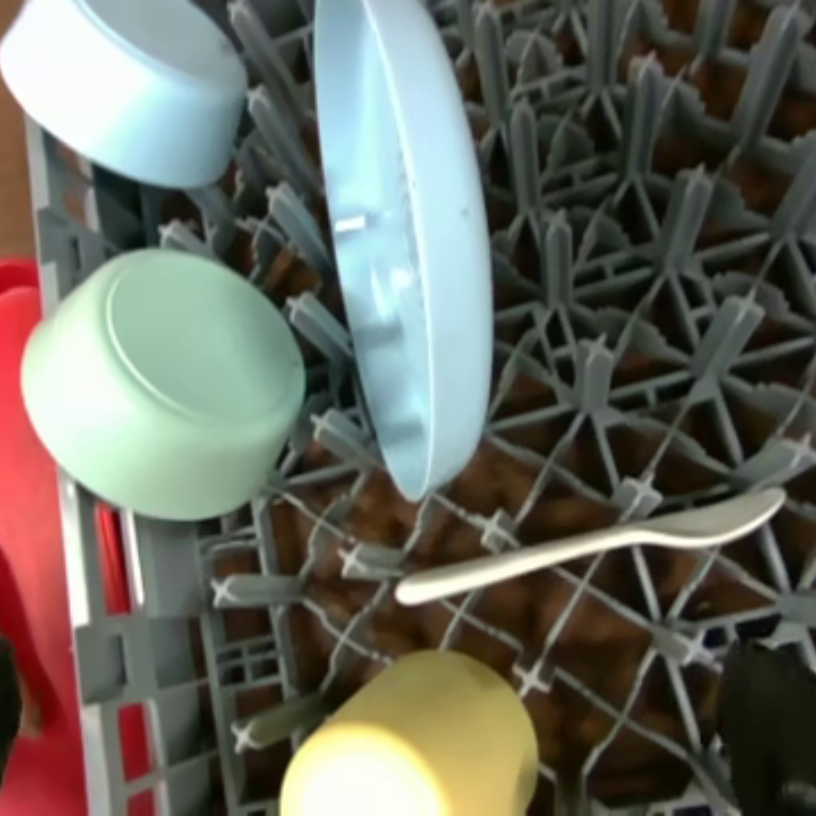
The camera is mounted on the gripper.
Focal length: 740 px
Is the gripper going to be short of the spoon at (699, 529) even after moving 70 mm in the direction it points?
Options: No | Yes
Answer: Yes
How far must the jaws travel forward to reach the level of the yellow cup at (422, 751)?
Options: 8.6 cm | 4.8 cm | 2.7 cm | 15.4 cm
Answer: 8.6 cm
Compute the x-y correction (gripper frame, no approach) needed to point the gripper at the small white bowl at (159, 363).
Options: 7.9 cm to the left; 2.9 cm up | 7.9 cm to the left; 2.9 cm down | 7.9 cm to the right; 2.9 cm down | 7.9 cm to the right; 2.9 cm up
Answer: 7.9 cm to the left; 2.9 cm down
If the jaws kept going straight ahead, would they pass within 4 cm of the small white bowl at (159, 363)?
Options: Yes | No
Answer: No
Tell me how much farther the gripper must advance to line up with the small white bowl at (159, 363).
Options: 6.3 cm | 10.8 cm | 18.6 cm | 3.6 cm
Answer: 18.6 cm
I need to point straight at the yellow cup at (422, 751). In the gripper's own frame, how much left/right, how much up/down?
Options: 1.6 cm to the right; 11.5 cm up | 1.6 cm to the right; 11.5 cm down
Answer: 1.6 cm to the right; 11.5 cm down
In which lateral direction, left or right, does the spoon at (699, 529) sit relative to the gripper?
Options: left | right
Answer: right
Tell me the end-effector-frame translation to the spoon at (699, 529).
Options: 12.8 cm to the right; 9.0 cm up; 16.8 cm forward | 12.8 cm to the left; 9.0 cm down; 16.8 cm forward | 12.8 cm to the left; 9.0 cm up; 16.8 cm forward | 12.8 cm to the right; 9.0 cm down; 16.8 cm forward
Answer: 12.8 cm to the right; 9.0 cm down; 16.8 cm forward
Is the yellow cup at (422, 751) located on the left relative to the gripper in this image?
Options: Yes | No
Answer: No
